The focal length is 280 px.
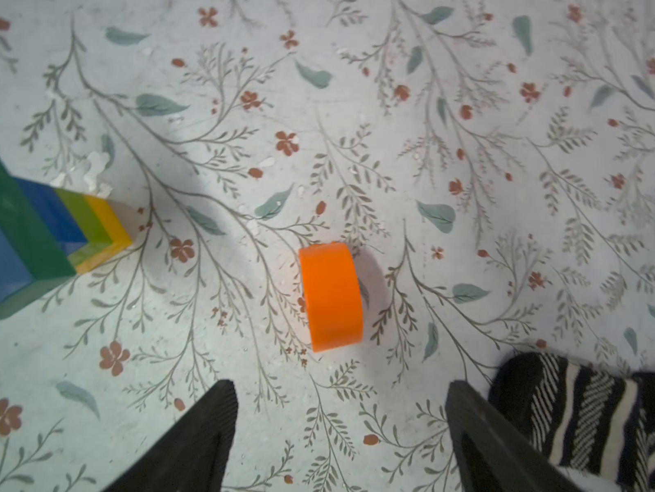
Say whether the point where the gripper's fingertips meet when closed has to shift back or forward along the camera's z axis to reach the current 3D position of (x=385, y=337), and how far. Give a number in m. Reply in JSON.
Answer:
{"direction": "forward", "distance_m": 0.104}

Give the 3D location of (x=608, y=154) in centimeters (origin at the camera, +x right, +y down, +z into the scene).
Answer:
(24.4, -7.4, 22.4)

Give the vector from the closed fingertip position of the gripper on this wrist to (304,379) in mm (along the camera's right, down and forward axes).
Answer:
(-21, 37, 98)

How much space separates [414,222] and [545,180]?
12.0 centimetres

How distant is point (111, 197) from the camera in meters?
0.180

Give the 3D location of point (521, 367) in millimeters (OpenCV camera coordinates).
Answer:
(148, 86, 202)

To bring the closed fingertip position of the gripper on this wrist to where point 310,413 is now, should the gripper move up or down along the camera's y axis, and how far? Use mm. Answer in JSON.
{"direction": "down", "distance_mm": 59}

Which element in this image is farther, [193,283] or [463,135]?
[463,135]

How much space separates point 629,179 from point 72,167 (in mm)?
426

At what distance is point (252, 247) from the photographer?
0.190 m

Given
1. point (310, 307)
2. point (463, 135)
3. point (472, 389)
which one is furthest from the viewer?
point (463, 135)

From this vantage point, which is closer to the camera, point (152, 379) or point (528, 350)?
point (152, 379)

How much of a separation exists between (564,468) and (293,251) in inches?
10.61

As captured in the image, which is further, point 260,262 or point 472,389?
point 260,262

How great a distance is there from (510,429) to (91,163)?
0.797 feet

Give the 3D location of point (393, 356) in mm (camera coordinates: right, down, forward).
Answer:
(49, 76, 201)

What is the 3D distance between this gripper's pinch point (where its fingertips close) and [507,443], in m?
0.049

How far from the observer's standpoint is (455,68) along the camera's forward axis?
0.208 metres

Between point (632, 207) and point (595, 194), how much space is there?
4.0cm

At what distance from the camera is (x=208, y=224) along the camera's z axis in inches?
7.36

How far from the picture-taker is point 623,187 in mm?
225

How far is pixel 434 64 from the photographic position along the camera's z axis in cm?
20.6

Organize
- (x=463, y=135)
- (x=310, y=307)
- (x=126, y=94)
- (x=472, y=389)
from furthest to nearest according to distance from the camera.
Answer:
1. (x=463, y=135)
2. (x=126, y=94)
3. (x=310, y=307)
4. (x=472, y=389)

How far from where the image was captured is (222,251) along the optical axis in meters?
0.188

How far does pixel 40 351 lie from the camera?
176 mm

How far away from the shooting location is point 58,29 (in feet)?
0.584

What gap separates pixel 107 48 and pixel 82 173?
0.077m
